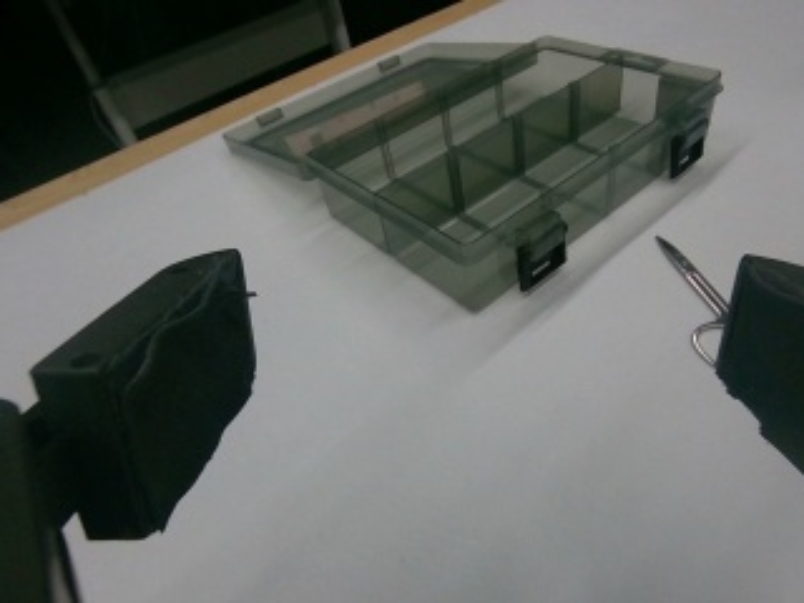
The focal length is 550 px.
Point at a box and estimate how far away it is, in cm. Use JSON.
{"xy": [476, 146], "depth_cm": 29.0}
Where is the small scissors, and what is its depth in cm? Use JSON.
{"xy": [679, 260], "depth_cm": 25.3}
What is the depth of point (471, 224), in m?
0.30
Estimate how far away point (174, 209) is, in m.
0.35
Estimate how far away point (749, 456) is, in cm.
18.1
